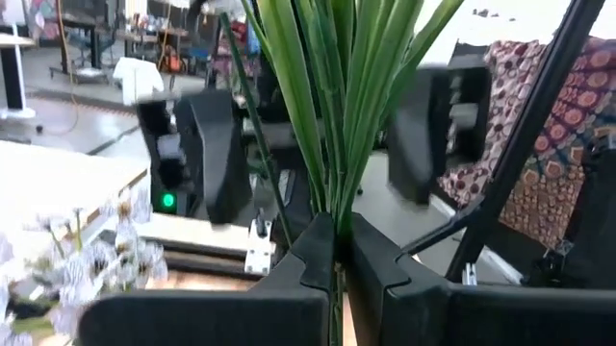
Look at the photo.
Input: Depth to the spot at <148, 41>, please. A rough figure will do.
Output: 4.7 m.
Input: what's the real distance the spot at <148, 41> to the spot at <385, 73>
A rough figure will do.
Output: 5.6 m.
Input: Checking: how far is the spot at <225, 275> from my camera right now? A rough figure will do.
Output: 0.6 m.
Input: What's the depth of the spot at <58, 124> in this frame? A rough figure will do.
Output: 3.2 m.
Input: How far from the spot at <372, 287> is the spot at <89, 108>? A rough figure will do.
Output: 4.8 m.
